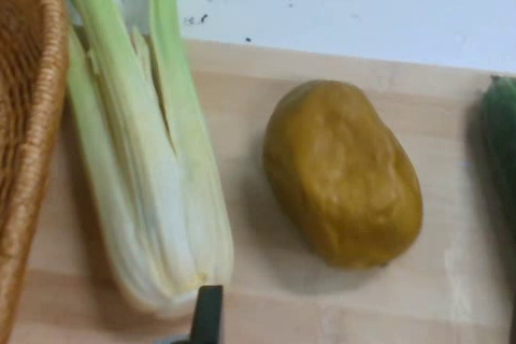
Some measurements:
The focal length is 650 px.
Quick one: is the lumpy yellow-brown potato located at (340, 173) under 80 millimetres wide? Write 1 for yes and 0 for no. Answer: 1
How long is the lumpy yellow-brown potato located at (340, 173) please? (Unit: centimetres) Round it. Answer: 9 centimetres
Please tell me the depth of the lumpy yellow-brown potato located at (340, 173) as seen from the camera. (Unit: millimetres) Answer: 284 millimetres
